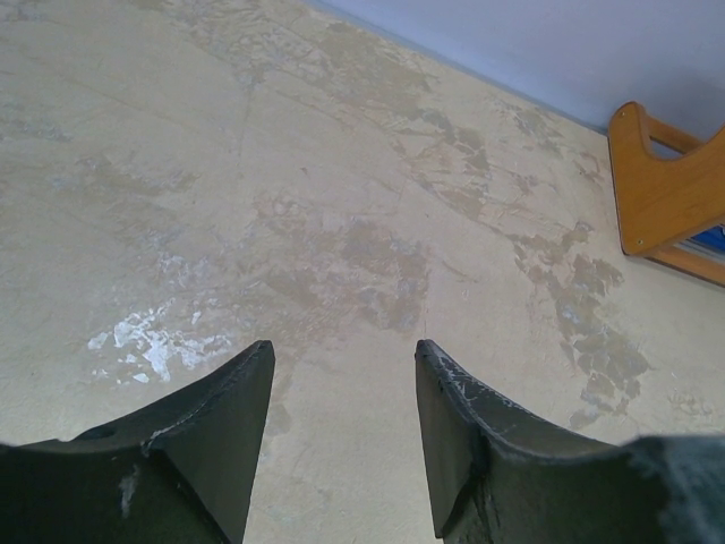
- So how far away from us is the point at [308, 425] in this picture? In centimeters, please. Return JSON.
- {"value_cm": 28}
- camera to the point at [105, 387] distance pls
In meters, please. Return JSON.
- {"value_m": 0.25}
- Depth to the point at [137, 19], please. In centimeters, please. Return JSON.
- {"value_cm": 34}
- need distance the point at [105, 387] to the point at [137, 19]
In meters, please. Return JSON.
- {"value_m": 0.28}
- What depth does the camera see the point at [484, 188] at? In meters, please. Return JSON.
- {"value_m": 0.41}
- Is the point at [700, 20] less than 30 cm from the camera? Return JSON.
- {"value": false}
